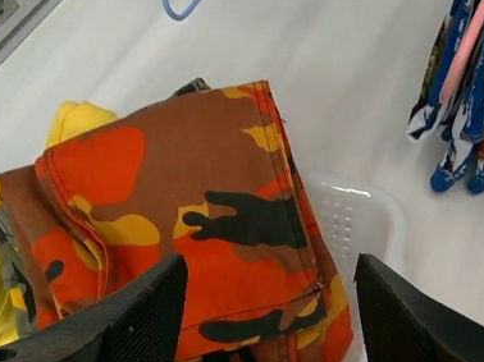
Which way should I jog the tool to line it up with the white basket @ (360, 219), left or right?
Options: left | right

right

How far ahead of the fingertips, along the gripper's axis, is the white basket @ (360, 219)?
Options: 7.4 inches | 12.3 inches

7.4 inches

